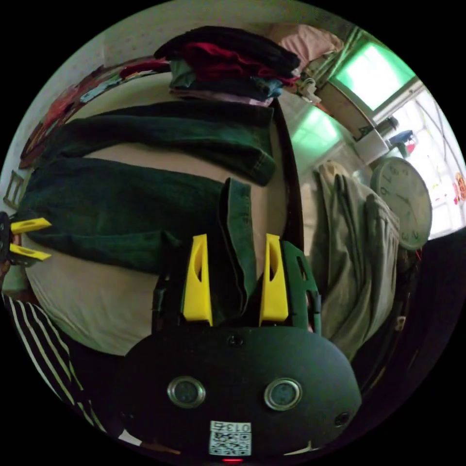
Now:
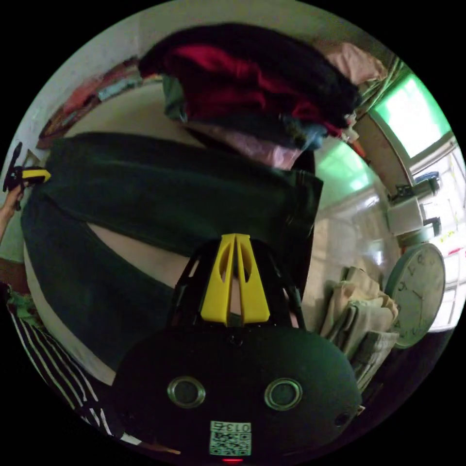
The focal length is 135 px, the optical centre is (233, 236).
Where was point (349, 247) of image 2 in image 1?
[321, 152]
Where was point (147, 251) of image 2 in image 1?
[170, 161]
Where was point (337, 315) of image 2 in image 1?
[330, 186]
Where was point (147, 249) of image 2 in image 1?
[170, 160]
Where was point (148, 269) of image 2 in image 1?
[172, 171]
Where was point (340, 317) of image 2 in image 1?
[333, 186]
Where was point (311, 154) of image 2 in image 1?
[277, 103]
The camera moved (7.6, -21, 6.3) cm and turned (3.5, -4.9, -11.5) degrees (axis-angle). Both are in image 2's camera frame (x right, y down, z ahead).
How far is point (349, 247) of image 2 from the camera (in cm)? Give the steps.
Match in image 1: (321, 152)
Lens distortion: too large to triangulate
Depth ≈ 25.6 cm
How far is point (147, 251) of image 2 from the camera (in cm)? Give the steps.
Match in image 1: (170, 161)
Lens distortion: too large to triangulate
Depth ≈ 22.7 cm
